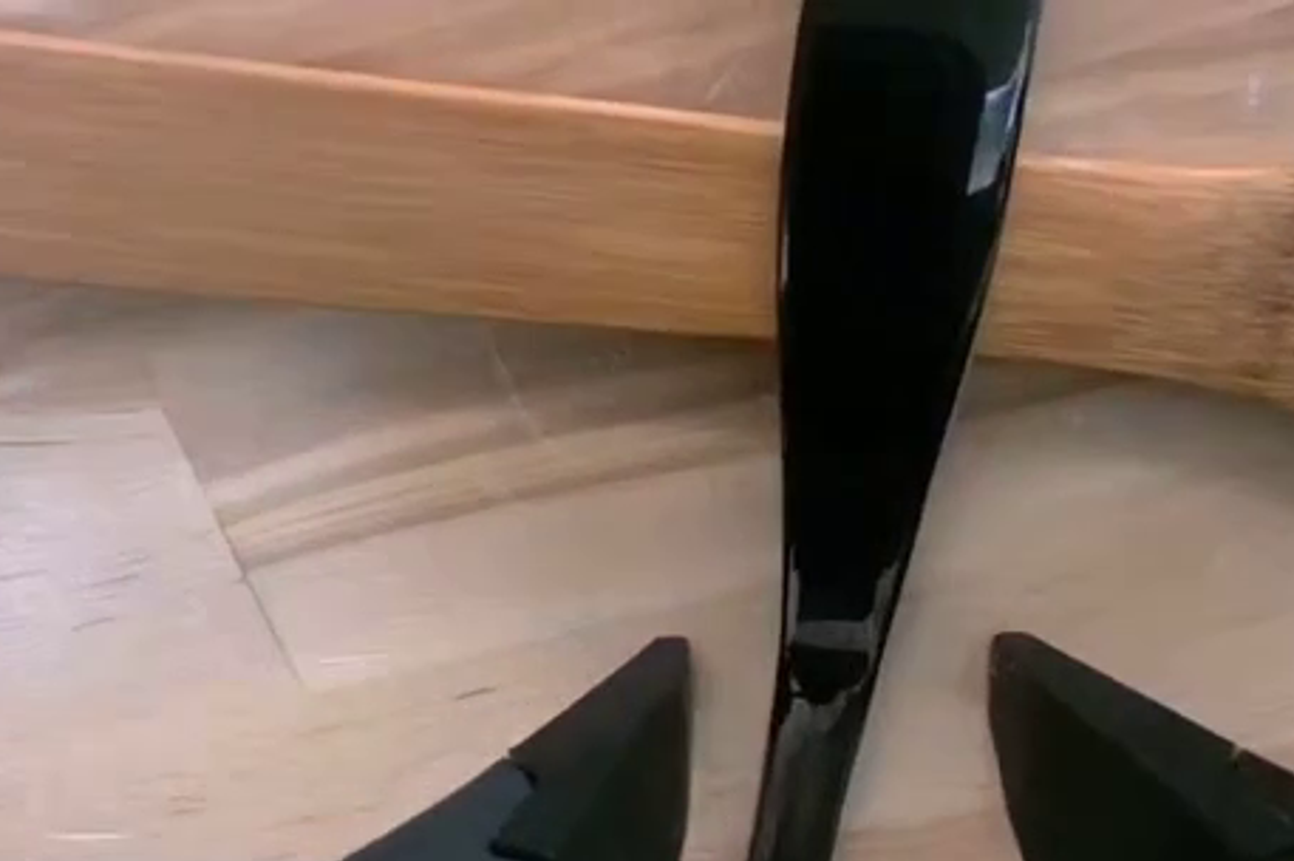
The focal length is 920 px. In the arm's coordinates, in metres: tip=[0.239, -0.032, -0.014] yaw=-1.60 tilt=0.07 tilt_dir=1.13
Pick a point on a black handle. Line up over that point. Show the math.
Black handle: at (850, 426)
Going straight down, the gripper lands at: (855, 665)
Gap right in the image: about -0.002 m
Gap up in the image: about 0.029 m
Image right, in the arm's axes = (cos(yaw), sin(yaw)) = (cos(-1.60), sin(-1.60)) = (-0.029, -1.000)
Image up, in the arm's axes = (-sin(yaw), cos(yaw)) = (1.000, -0.029)
Move = gap right * image right + gap up * image up = -0.002 * (-0.029, -1.000) + 0.029 * (1.000, -0.029) = (0.029, 0.001) m
New position = tip + move = (0.239, -0.032) + (0.029, 0.001) = (0.268, -0.031) m
Distance to move = sqrt(0.029^2 + 0.001^2) = 0.029 m
Already lined up (within 0.02 m)? 0.029 >= 0.02, so no
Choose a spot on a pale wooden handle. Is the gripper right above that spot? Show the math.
Pale wooden handle: at (355, 199)
Going straight down, the gripper lands at: (855, 665)
Gap right in the image: about -0.054 m
Gap up in the image: about 0.051 m
Image right, in the arm's axes = (cos(yaw), sin(yaw)) = (cos(-1.60), sin(-1.60)) = (-0.029, -1.000)
Image up, in the arm's axes = (-sin(yaw), cos(yaw)) = (1.000, -0.029)
Move = gap right * image right + gap up * image up = -0.054 * (-0.029, -1.000) + 0.051 * (1.000, -0.029) = (0.053, 0.053) m
New position = tip + move = (0.239, -0.032) + (0.053, 0.053) = (0.292, 0.021) m
Distance to move = sqrt(0.053^2 + 0.053^2) = 0.075 m
Lined up (within 0.02 m)? 0.075 >= 0.02, so no
